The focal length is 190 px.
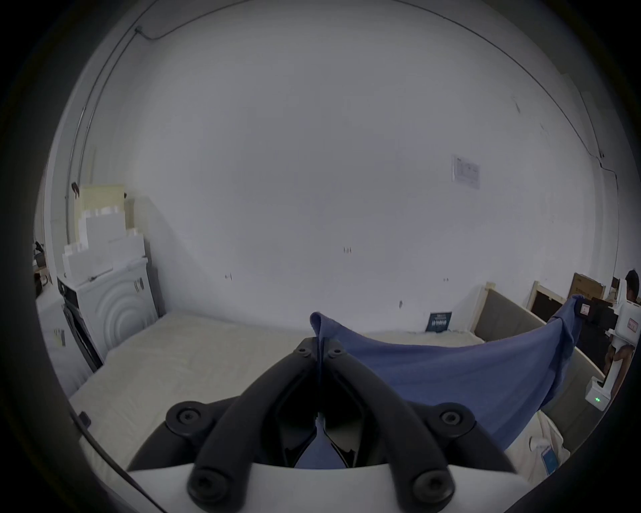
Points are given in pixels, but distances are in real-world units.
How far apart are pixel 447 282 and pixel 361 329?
0.587m

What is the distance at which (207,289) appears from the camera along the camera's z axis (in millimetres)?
1017

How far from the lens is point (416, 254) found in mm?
929

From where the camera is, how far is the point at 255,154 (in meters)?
0.834

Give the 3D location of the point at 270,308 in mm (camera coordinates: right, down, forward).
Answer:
(-288, 293, 1021)

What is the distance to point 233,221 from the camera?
920 millimetres

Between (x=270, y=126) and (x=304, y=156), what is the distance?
0.827ft

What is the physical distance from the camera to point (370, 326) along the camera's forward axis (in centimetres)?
102.8

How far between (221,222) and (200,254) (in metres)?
0.249

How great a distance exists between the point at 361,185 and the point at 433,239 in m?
0.489

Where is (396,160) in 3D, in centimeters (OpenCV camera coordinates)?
(37.6, -48.1, 81.9)

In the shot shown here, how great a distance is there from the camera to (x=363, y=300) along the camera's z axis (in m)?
0.994

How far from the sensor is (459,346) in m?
0.796

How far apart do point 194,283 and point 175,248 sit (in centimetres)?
25.9

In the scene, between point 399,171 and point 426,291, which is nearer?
point 399,171

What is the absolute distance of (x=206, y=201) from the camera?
898 mm

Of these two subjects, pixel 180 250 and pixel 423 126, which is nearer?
pixel 423 126

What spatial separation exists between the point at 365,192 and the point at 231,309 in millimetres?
999

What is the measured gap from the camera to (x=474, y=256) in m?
0.915

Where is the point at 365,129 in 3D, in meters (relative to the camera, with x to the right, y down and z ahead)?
(0.220, -0.632, 0.786)

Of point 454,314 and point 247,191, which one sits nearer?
point 247,191
